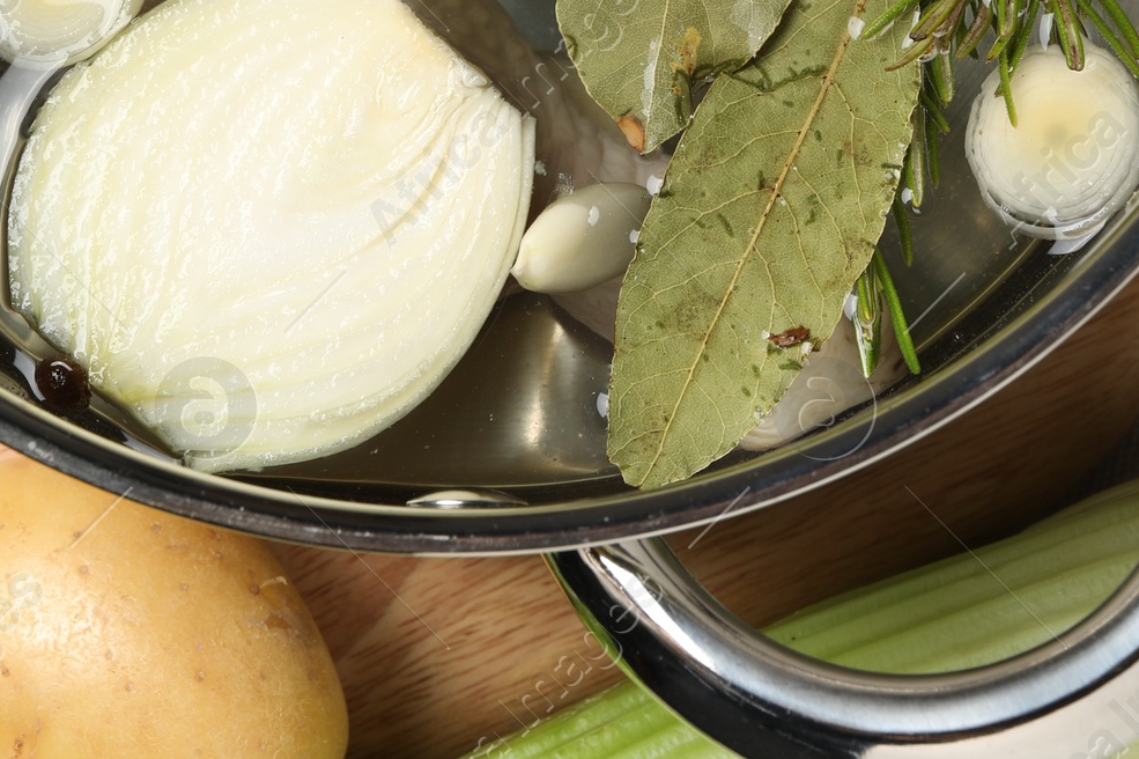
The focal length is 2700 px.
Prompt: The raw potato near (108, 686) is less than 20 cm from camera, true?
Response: No

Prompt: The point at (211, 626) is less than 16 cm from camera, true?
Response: No

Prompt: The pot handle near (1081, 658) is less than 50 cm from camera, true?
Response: Yes

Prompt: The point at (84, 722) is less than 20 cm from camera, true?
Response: No

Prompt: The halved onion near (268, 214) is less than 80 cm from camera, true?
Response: Yes

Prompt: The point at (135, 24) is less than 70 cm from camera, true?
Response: Yes

